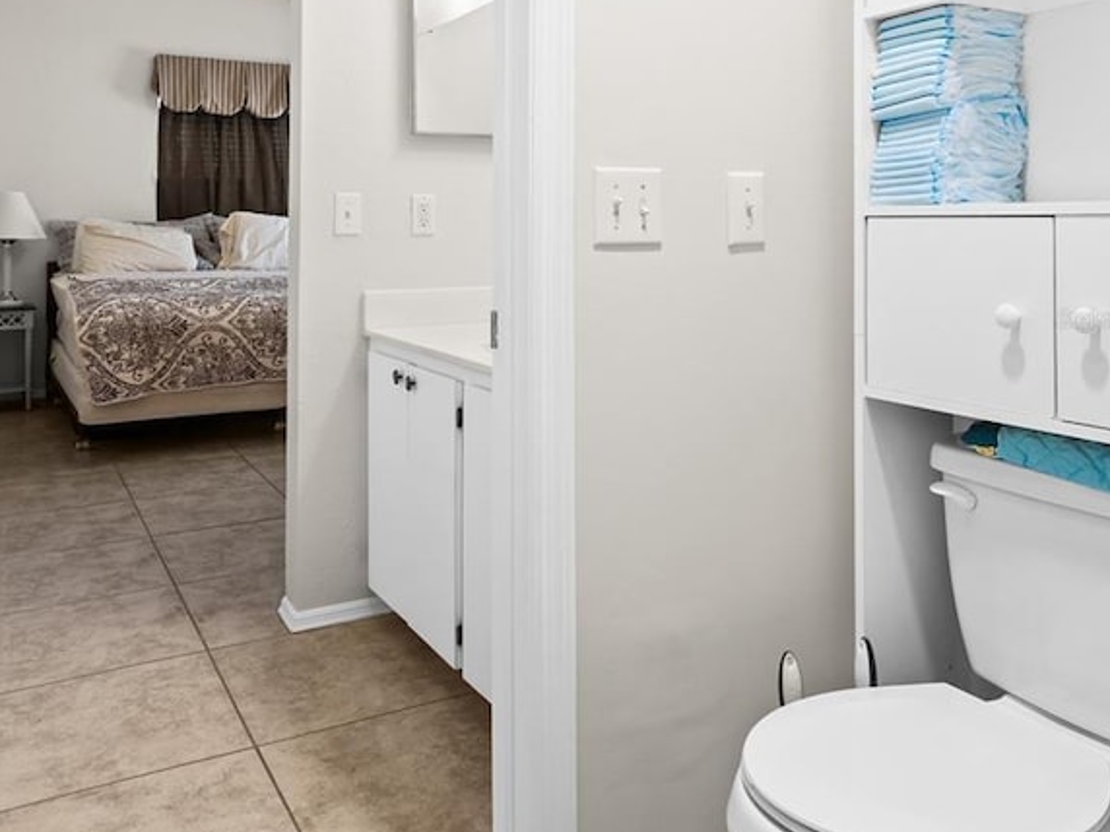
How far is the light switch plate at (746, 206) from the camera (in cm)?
164.6
